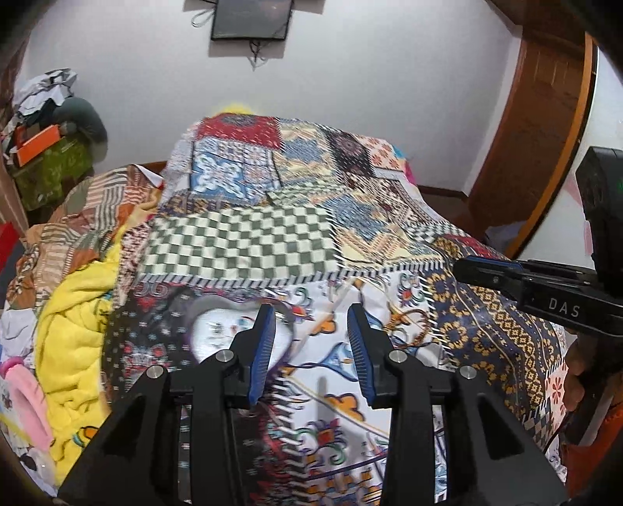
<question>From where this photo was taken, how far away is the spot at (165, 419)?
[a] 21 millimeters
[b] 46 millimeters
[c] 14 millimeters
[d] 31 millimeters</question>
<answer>[b]</answer>
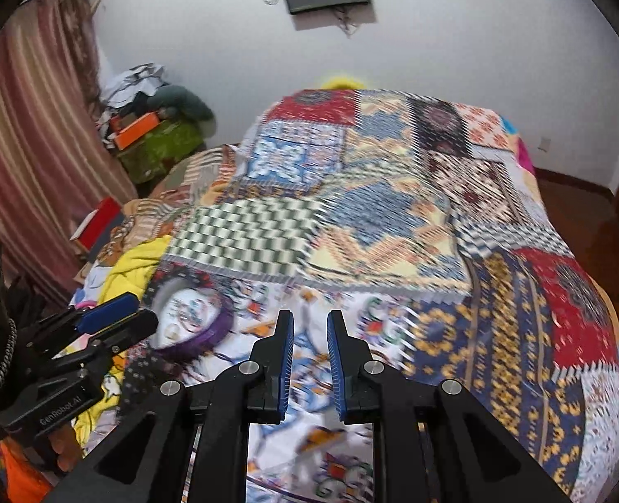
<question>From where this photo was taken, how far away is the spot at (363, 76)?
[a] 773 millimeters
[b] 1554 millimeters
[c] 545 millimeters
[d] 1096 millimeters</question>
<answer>[d]</answer>
